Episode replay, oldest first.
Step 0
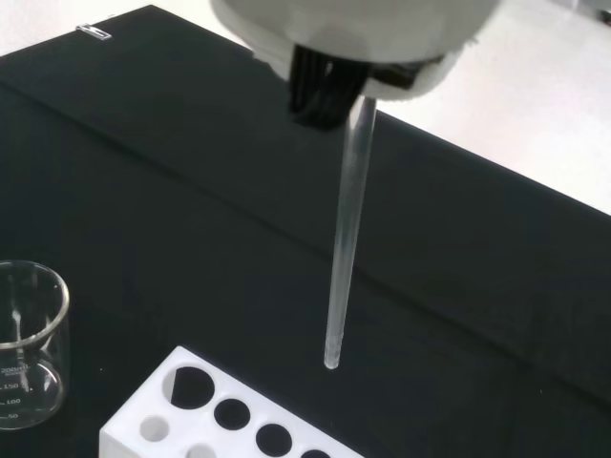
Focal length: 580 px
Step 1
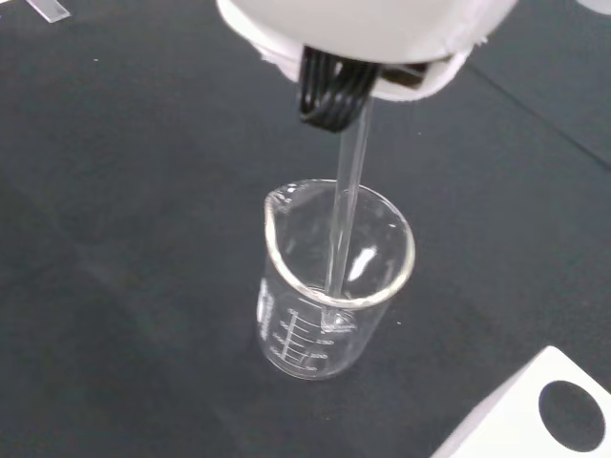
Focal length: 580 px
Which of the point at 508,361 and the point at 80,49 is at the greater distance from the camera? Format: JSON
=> {"value": "point at 80,49"}
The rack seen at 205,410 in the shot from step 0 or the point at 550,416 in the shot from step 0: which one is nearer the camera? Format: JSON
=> {"value": "rack seen at 205,410 in the shot from step 0"}
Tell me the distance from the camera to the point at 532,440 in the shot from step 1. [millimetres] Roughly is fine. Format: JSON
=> {"value_mm": 235}
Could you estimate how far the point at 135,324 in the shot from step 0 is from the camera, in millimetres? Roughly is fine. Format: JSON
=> {"value_mm": 479}
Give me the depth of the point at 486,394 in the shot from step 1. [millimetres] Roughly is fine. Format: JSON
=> {"value_mm": 334}
